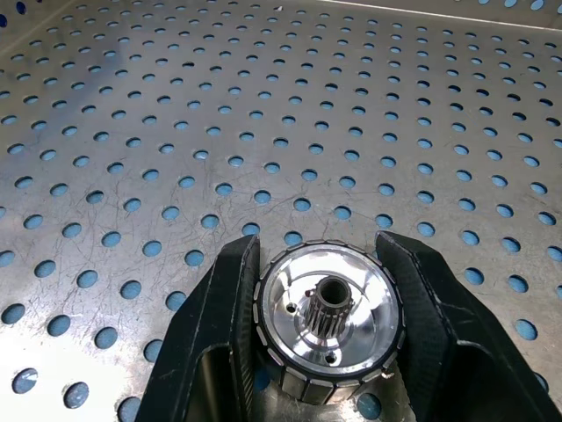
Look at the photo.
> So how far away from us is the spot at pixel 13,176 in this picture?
13 cm
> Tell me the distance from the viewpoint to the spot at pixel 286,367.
8 cm
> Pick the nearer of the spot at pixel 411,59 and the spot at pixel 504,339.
the spot at pixel 504,339
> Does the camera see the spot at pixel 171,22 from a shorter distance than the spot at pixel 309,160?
no
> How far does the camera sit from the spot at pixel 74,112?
15 cm
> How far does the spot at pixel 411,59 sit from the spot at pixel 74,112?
17 cm
